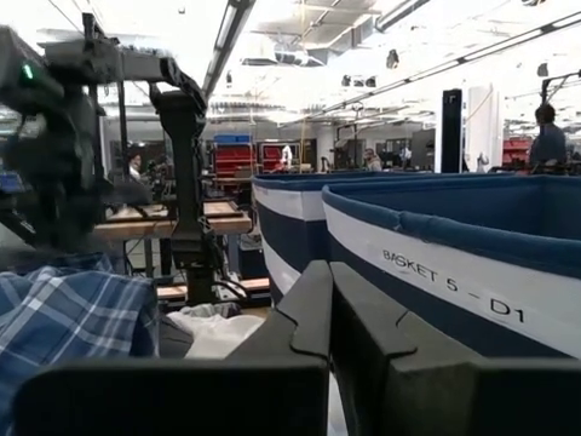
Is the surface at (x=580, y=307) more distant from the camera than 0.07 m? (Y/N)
Y
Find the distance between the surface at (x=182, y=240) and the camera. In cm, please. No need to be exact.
From the viewpoint of this photo, the surface at (x=182, y=240) is 71 cm away.
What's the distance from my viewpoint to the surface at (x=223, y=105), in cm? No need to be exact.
From the viewpoint of this photo, the surface at (x=223, y=105) is 517 cm away.
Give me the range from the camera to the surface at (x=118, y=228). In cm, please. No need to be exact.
From where the picture was taken, the surface at (x=118, y=228) is about 185 cm away.
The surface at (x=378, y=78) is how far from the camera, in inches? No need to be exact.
The estimated depth of the surface at (x=378, y=78) from the camera is 204 in.
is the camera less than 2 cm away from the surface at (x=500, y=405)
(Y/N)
N
